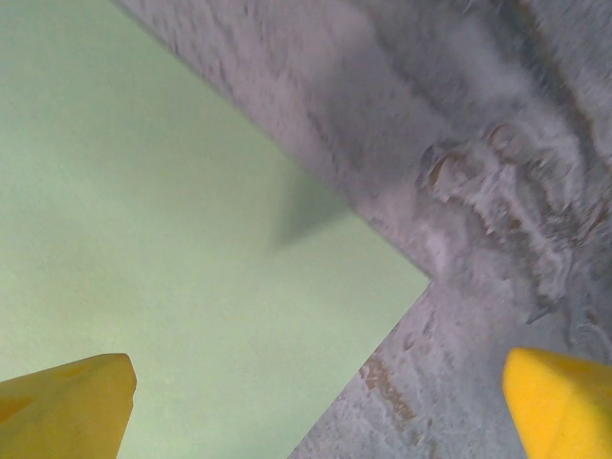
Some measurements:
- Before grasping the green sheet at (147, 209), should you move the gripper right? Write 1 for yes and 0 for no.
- 0
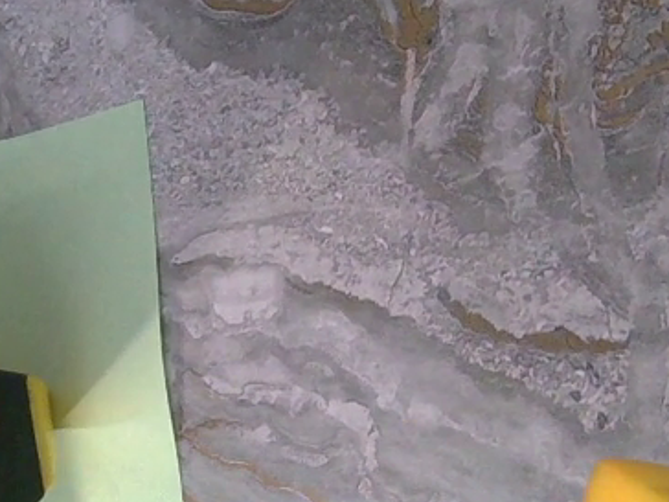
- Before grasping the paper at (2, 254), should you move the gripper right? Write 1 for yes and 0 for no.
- 0
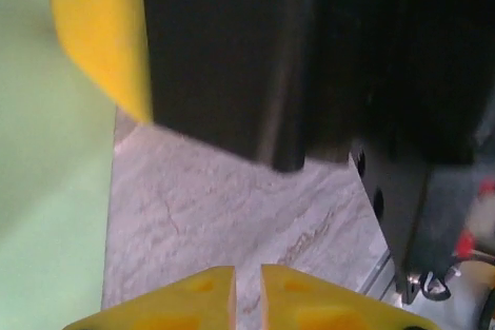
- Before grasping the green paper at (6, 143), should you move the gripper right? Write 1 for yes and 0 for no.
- 0
